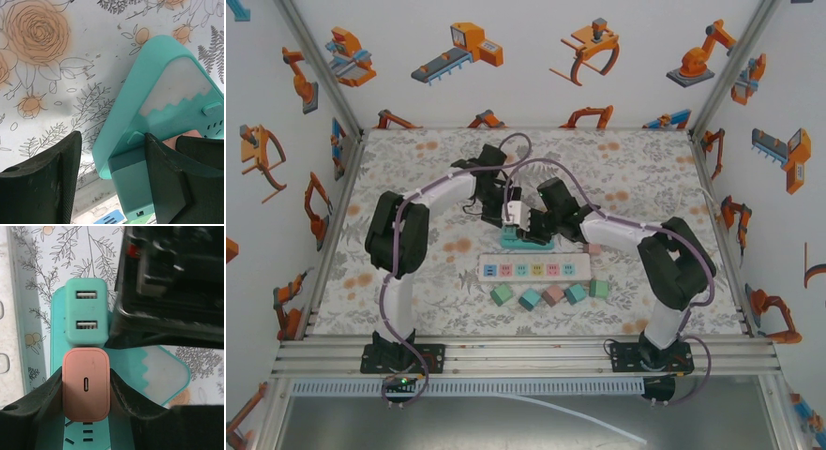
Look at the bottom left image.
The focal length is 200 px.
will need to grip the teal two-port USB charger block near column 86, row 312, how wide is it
2.5 cm

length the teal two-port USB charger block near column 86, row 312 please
3.9 cm

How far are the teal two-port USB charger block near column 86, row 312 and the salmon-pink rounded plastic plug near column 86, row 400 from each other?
5.0 cm

